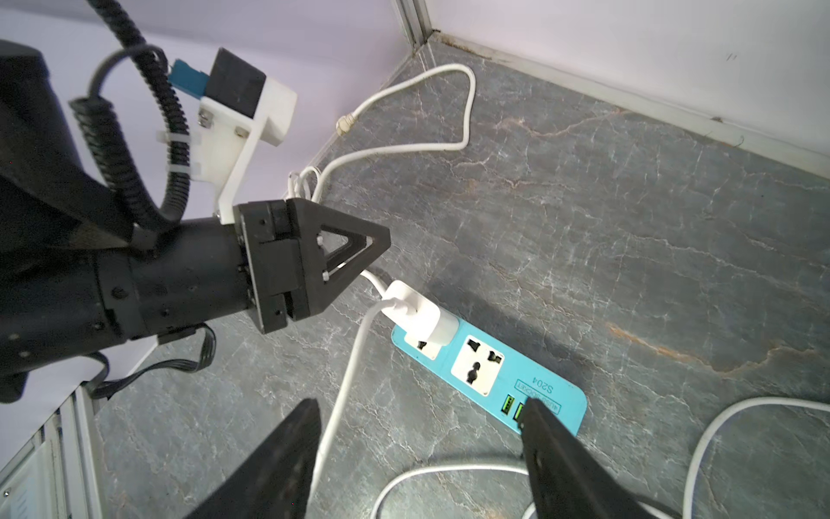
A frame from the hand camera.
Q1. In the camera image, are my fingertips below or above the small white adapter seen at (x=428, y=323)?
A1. below

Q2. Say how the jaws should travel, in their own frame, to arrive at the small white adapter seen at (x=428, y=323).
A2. 0.8 cm to the right / 5.2 cm down / 10.9 cm forward

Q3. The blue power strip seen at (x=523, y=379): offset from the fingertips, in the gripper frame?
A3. 7.9 cm to the right / 8.7 cm down / 9.3 cm forward

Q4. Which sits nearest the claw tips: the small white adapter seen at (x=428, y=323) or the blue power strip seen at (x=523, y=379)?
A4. small white adapter

